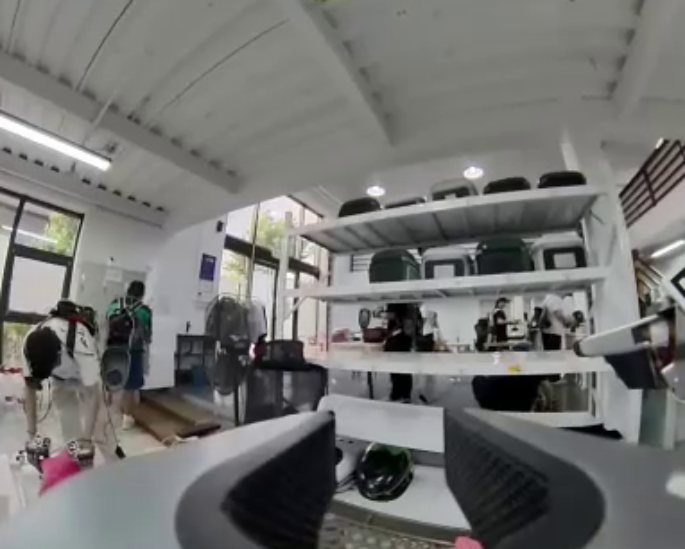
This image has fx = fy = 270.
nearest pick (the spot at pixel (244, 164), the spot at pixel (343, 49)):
the spot at pixel (343, 49)
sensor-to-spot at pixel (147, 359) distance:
3.22 metres
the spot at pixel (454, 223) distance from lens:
1.54 metres
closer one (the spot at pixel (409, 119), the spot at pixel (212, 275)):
the spot at pixel (409, 119)
